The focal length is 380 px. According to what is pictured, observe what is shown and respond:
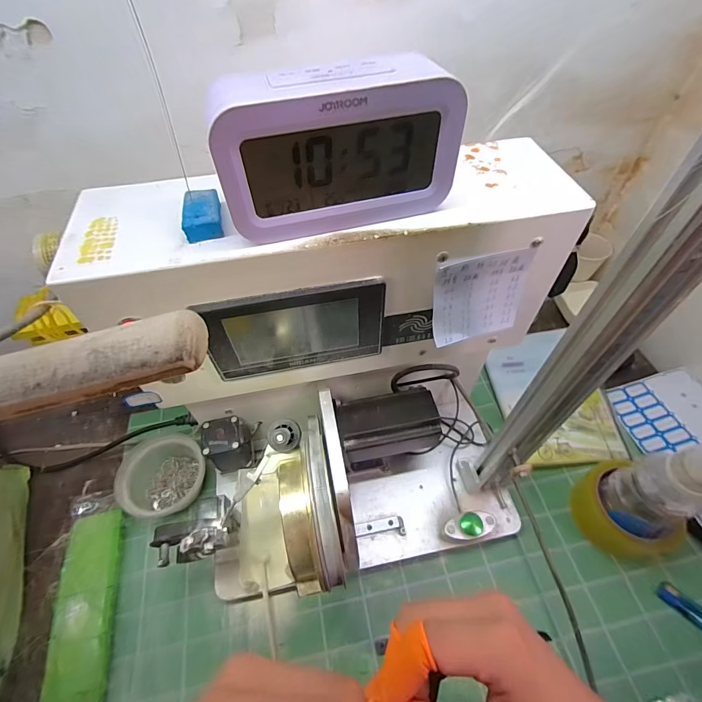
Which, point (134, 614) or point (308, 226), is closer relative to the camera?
point (308, 226)

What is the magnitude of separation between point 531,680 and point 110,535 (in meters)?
0.458

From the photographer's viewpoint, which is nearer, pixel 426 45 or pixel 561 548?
pixel 426 45

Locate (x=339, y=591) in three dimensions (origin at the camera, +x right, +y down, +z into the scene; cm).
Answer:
(-1.3, 26.7, 42.0)

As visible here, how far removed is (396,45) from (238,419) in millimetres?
428

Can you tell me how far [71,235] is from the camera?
0.800ft

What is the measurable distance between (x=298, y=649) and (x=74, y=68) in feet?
1.979

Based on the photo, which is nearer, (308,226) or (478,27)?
(308,226)

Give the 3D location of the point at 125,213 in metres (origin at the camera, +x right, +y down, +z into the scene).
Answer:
(-0.153, -0.094, 0.256)

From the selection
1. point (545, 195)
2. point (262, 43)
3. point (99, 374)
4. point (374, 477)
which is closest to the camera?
point (99, 374)

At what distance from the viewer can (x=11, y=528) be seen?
433 mm

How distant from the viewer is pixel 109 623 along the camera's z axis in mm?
399

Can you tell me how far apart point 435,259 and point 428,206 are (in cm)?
3.5

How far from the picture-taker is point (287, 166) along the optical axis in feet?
0.670

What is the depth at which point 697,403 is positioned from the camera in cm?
50.9

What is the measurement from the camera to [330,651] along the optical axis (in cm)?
38.7

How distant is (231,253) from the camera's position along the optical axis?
23.0 centimetres

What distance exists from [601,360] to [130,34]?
18.39 inches

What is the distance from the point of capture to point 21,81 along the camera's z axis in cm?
35.3

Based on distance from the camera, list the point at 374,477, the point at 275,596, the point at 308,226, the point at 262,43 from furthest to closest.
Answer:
the point at 374,477 → the point at 275,596 → the point at 262,43 → the point at 308,226

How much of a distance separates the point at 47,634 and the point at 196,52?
599 millimetres

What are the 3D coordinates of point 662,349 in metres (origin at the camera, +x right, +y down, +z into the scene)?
(0.472, -0.002, 0.571)

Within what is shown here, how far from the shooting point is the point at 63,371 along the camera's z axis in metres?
0.137
